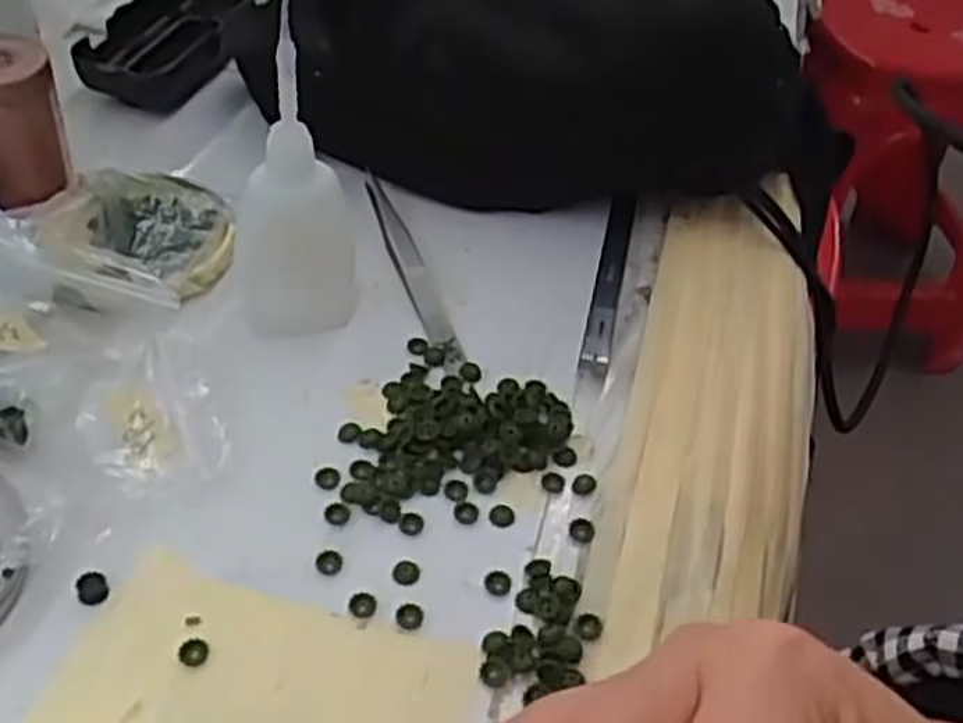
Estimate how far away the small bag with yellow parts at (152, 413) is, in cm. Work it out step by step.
Edges: (156, 335), (205, 481)
Physical span across the line of sight ~ 5.2 cm
Span in the image = sqrt((205 - 156)**2 + (481 - 335)**2) = 154 px
Focal length ~ 1020 px
Distance = focal length * physical span / span in the image = 1020 * 5.2 / 154 = 34.4 cm
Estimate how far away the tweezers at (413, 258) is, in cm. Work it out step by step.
Edges: (367, 170), (457, 369)
Physical span across the line of sight ~ 8.9 cm
Span in the image = sqrt((457 - 367)**2 + (369 - 170)**2) = 218 px
Distance = focal length * physical span / span in the image = 1020 * 8.9 / 218 = 41.6 cm
